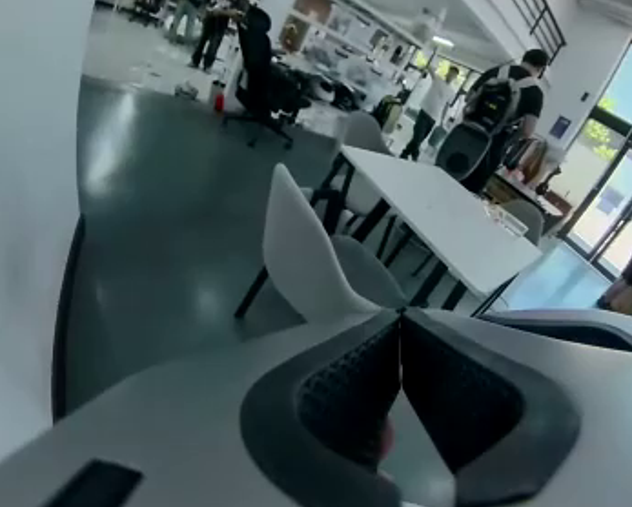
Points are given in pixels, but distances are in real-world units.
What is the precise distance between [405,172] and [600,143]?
5416mm

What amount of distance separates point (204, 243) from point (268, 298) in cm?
42.0

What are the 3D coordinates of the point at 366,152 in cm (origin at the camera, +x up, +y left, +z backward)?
(39.4, -19.0, -102.3)

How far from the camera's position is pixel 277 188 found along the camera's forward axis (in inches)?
22.51

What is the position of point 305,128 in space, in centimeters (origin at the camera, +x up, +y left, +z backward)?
(143.0, 18.2, -305.0)

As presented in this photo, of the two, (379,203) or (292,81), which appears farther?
(292,81)

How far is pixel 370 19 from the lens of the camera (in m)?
2.130

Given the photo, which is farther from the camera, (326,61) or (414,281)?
(326,61)

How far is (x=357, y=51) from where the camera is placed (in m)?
2.382

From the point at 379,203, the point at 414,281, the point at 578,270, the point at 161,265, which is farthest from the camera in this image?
the point at 578,270

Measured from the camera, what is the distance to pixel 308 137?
288.8cm

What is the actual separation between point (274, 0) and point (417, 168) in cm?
208.5

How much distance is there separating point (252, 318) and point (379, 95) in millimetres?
2682

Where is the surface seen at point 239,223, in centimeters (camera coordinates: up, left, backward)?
(15.8, 43.2, -160.9)

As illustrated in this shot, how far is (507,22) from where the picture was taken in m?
2.292

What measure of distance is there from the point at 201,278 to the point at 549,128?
19.695 feet

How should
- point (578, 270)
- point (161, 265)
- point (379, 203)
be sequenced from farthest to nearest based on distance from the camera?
point (578, 270) > point (161, 265) > point (379, 203)

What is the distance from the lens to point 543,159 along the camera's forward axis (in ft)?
12.086

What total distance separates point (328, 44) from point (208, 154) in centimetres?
167.6

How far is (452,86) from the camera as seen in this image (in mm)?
3011

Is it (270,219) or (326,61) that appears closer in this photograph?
(270,219)

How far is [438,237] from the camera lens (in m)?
0.718

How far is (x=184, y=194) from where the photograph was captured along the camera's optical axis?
1596mm
